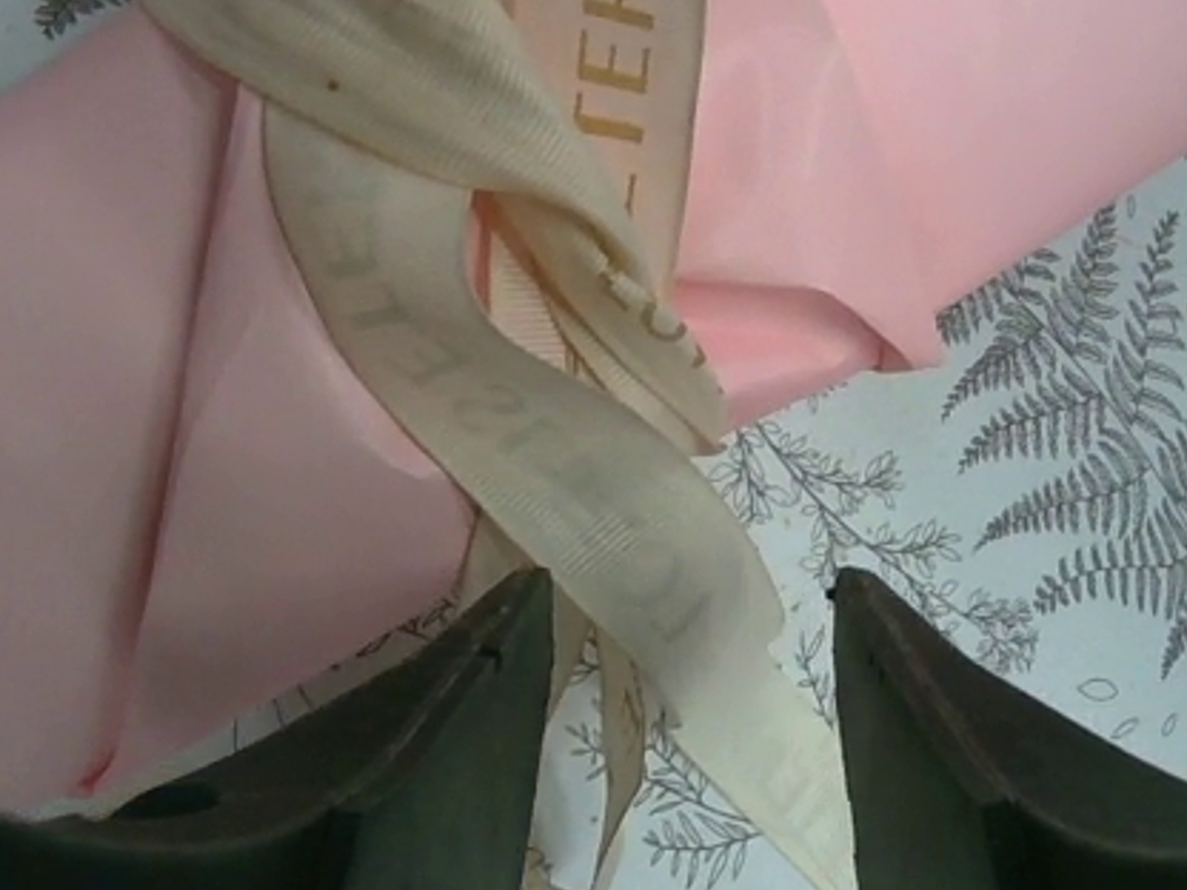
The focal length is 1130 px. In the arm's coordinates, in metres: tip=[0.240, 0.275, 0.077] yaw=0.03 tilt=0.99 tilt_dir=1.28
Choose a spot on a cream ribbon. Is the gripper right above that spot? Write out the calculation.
Cream ribbon: at (435, 106)
Going straight down, the gripper lands at: (665, 588)
Error right in the image ≈ -0.035 m
Error up in the image ≈ 0.058 m
Image right, in the arm's axes = (cos(yaw), sin(yaw)) = (cos(0.03), sin(0.03)) = (1.000, 0.030)
Image up, in the arm's axes = (-sin(yaw), cos(yaw)) = (-0.030, 1.000)
Move = error right * image right + error up * image up = -0.035 * (1.000, 0.030) + 0.058 * (-0.030, 1.000) = (-0.037, 0.057) m
Target = tip + move = (0.240, 0.275) + (-0.037, 0.057) = (0.203, 0.332) m
Length of the move = sqrt((-0.037)^2 + 0.057^2) = 0.068 m
Lined up (within 0.02 m)? 0.068 >= 0.02, so no
